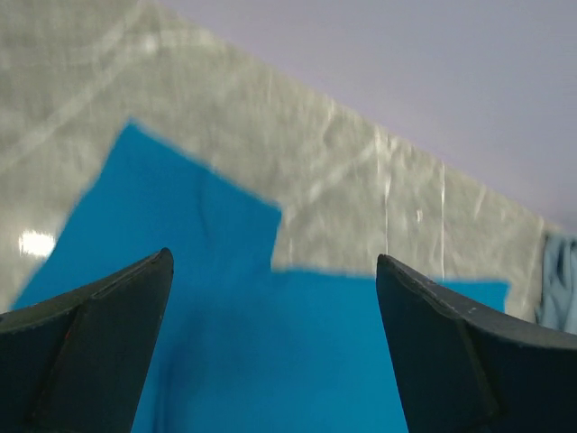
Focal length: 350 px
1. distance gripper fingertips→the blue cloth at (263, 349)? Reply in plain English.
Measured from the fingertips, the blue cloth at (263, 349) is 22.5 cm away.
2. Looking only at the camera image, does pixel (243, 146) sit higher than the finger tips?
Yes.
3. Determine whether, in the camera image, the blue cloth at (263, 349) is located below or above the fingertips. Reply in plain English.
The blue cloth at (263, 349) appears below the fingertips in the camera image.
